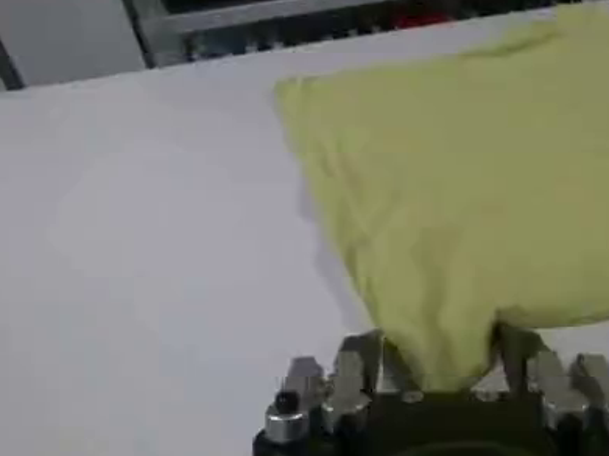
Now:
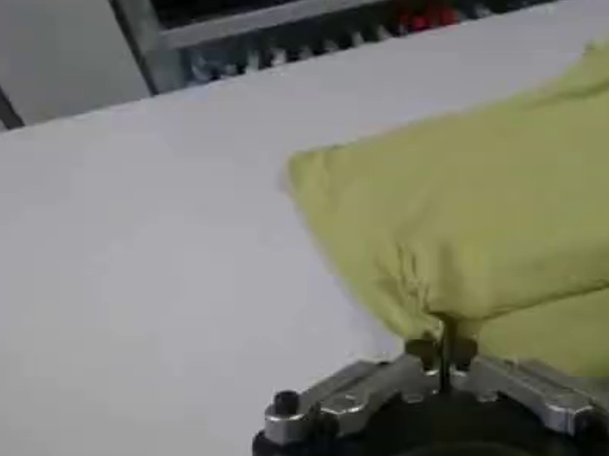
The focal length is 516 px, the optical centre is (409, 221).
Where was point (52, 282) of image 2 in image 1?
[26, 213]
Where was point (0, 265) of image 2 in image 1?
out of view
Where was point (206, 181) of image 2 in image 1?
[173, 142]
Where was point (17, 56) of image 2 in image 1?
[28, 31]
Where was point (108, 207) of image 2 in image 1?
[84, 158]
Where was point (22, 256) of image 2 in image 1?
[4, 192]
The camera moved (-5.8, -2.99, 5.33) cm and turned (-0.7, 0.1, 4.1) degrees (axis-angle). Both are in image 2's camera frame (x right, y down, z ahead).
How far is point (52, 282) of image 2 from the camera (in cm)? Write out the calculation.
Match in image 1: (26, 213)
Lens distortion: small
With the camera's turn undone = (26, 213) rotated by (0.7, -0.1, -4.1) degrees = (25, 234)
Parallax in y = 234 - 282 = -48 px
Pixels from centre = 234 - 221 = 13 px
Depth = (focal length * move down - pixels from centre * move ahead) / parallax = (516 * (-2.99) - 13 * 5.33) / (-48) = (-1542.84 - 69.29) / (-48) = -1612.13 / (-48) = 33.6 cm
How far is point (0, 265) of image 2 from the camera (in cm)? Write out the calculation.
Match in image 1: out of view, so can't triangulate
Depth by eye ≈ 36.8 cm
